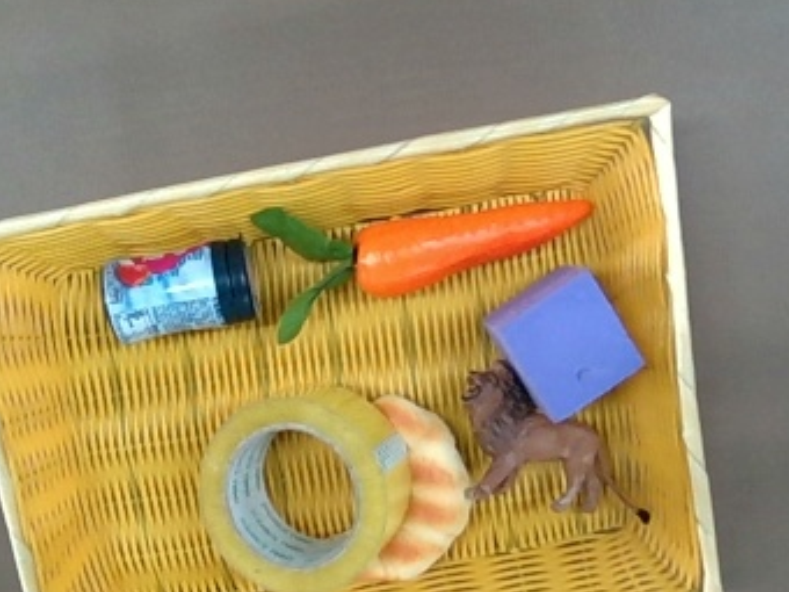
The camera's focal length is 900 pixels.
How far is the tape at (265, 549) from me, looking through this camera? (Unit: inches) 20.0 inches
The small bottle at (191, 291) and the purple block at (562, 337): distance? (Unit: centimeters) 20.1 centimeters
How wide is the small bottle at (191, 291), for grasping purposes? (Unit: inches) 1.6 inches
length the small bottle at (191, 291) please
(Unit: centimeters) 7.7 centimeters
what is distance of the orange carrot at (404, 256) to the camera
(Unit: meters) 0.500 meters
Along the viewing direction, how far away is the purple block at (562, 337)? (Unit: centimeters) 48.4 centimeters
